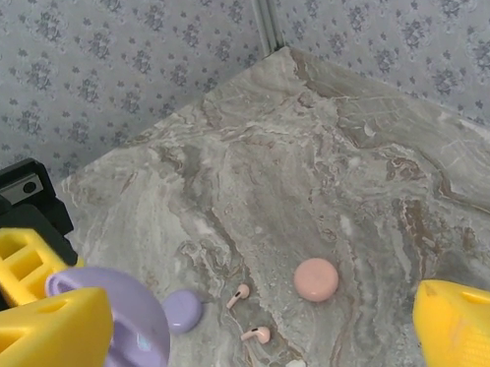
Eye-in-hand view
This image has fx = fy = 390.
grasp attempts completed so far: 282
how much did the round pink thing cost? Can't tell from the photo.
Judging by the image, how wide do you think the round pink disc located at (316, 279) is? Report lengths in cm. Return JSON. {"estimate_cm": 5.0}
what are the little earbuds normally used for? They're used for listening to audio, like music or calls.
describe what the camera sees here Two pinkish earbuds, a round pink object and a round lilac object sit on a grey marble-patterned surface against floral walls, with yellow gripper fingers at the edges and a lilac item by the left one.
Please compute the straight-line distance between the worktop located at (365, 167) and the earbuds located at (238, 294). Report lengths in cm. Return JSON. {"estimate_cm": 25.0}
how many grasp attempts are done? 282 grasp attempts have been completed so far.
